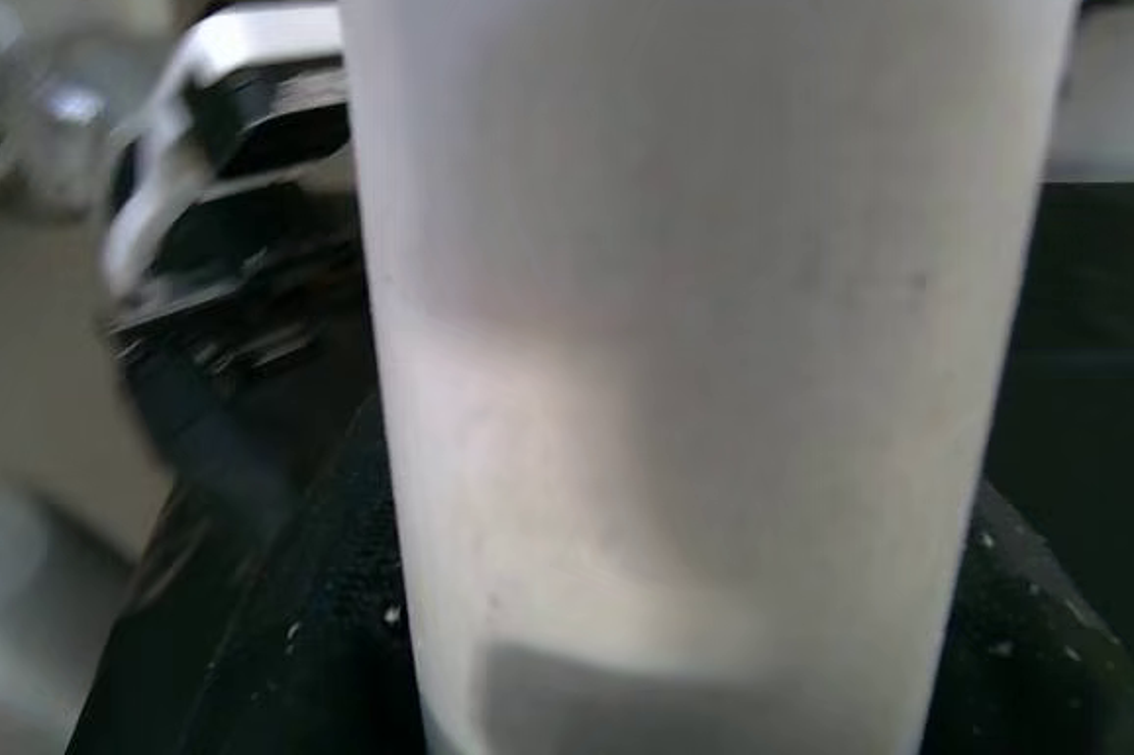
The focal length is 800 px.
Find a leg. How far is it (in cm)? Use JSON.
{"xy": [709, 302], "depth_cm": 5.2}
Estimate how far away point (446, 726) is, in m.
0.061
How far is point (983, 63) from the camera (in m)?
0.049
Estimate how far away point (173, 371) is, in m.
0.195
